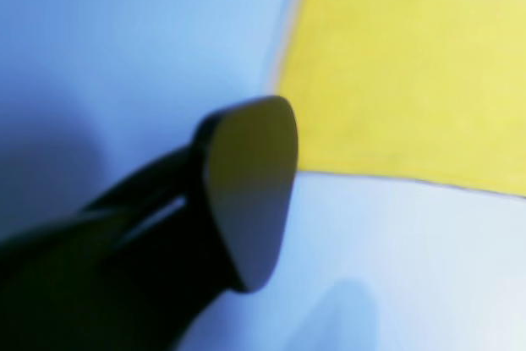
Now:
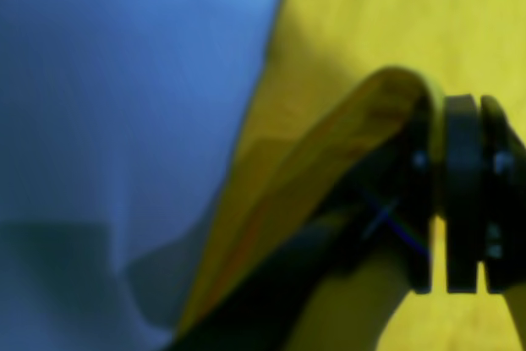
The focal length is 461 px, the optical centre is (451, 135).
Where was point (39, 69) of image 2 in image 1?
out of view
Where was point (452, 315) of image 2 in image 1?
out of view
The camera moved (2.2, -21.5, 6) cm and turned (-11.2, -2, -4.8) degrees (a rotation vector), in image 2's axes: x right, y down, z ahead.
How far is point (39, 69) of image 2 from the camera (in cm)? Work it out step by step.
Match in image 1: out of view, so can't triangulate
Estimated depth ≈ 15.3 cm
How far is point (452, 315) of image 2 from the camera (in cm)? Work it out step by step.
Match in image 1: out of view, so can't triangulate
Estimated depth ≈ 18.5 cm
